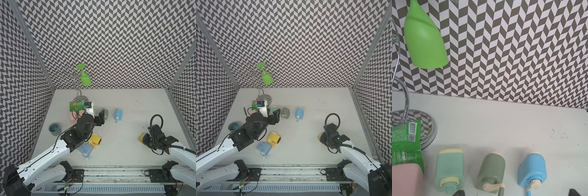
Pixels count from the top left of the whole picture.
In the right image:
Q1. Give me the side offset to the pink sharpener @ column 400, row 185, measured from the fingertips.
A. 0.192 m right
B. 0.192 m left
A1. B. 0.192 m left

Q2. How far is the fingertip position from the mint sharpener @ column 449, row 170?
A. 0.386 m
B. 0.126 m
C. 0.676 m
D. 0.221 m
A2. D. 0.221 m

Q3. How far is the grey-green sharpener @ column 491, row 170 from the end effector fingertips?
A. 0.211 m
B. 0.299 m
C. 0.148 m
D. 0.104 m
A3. A. 0.211 m

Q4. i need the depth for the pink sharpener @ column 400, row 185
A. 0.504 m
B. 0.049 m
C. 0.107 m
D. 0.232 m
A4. D. 0.232 m

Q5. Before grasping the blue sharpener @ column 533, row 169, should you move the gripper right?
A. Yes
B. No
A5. A. Yes

